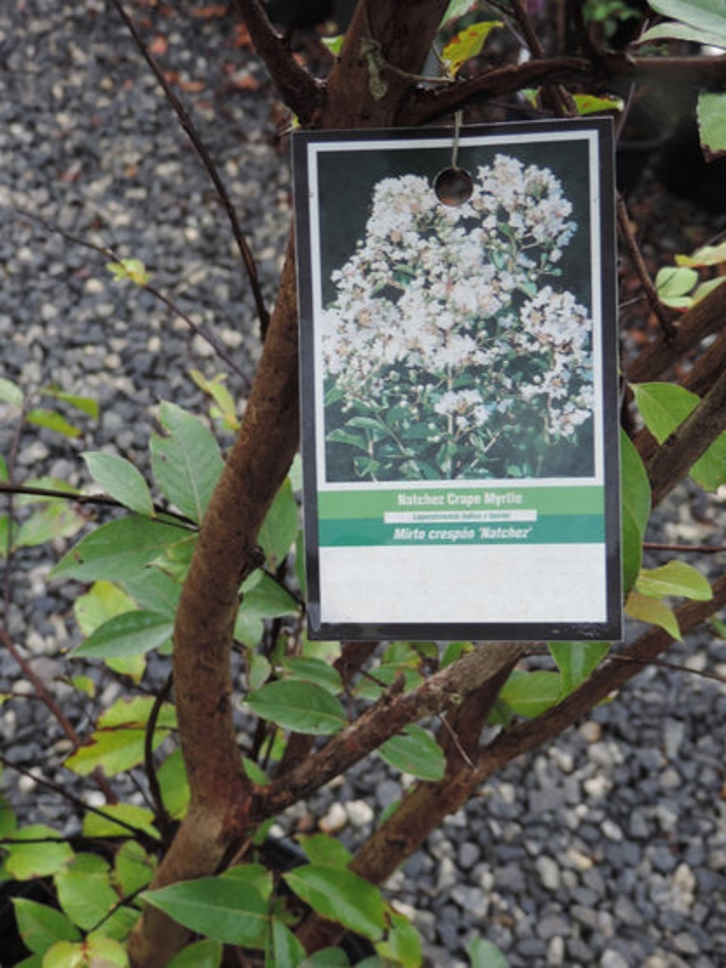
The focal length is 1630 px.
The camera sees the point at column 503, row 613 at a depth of 55.6 centimetres.
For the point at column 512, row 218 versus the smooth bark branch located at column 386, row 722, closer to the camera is the point at column 512, row 218.
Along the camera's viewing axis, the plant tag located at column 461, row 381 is 54.4 centimetres out.
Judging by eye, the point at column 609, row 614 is 55.2 centimetres from the camera.
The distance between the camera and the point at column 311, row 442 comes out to 54.6 centimetres.
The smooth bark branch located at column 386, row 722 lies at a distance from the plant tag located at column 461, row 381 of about 16.5 centimetres.
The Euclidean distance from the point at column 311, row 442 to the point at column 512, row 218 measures 9.9 centimetres.
